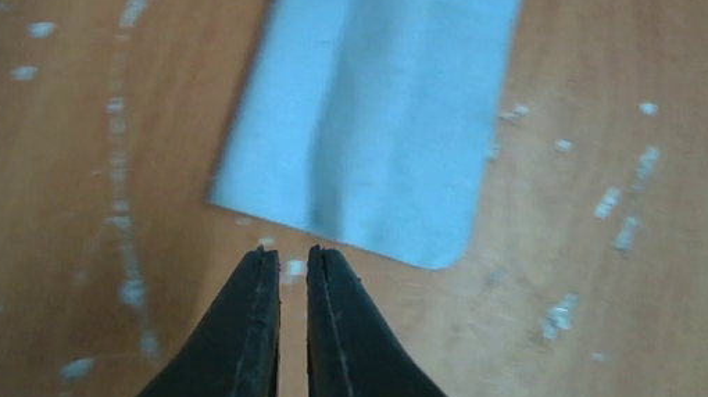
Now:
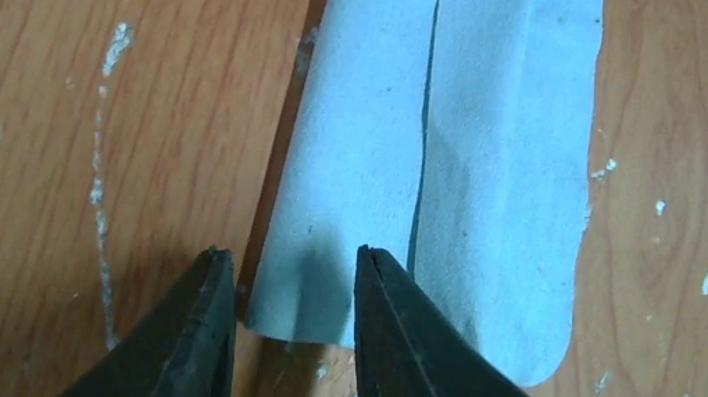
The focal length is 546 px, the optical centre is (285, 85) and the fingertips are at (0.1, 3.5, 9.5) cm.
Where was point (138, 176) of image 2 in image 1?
[145, 97]
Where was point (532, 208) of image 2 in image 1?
[443, 137]
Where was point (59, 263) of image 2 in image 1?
[87, 151]
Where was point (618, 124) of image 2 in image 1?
[529, 76]
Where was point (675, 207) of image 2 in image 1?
[577, 146]
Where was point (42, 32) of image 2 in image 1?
out of view
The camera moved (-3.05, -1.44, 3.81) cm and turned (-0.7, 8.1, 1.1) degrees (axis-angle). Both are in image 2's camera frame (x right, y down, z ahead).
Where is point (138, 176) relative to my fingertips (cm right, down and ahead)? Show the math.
Match in image 1: (145, 97)
Lens distortion: small
With the camera's turn undone = (145, 97) rotated by (0.7, -8.1, -1.1) degrees = (59, 94)
Shift in y = 94 − 176 = -82 px
Pixels from centre = 94 − 85 = 9 px
Depth = (focal length × move down − pixels from centre × move ahead) / shift = (546 × (-1.44) − 9 × 3.81) / (-82) = (-786.24 − 34.29) / (-82) = -820.53 / (-82) = 10.0 cm
Right of the camera = (x − centre x) × depth / focal length = (138 − 285) × 10.0 / 546 = -2.7 cm
Down from the camera = (y − centre y) × depth / focal length = (176 − 85) × 10.0 / 546 = 1.7 cm
Offset = (right, down, depth) − fingertips = (-2.7, 1.7, 10.0) − (0.1, 3.5, 9.5) = (-2.8, -1.8, 0.5) cm
Would the fingertips close on that exact spot? maybe
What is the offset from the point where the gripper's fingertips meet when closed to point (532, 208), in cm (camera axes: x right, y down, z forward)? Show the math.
Match in image 1: (443, 137)
Lens distortion: small
With the camera's turn undone = (443, 137) rotated by (0.7, -8.1, -1.1) degrees = (363, 127)
Shift in x = 363 − 532 = -169 px
Pixels from centre = 363 − 285 = 78 px
Depth = (focal length × move right − pixels from centre × move ahead) / shift = (546 × (-3.05) − 78 × 3.81) / (-169) = (-1665.3 − 297.18) / (-169) = -1962.48 / (-169) = 11.6 cm
Right of the camera = (x − centre x) × depth / focal length = (532 − 285) × 11.6 / 546 = 5.2 cm
Down from the camera = (y − centre y) × depth / focal length = (208 − 85) × 11.6 / 546 = 2.6 cm
Offset = (right, down, depth) − fingertips = (5.2, 2.6, 11.6) − (0.1, 3.5, 9.5) = (5.1, -0.9, 2.1) cm
Would the fingertips close on that exact spot? no
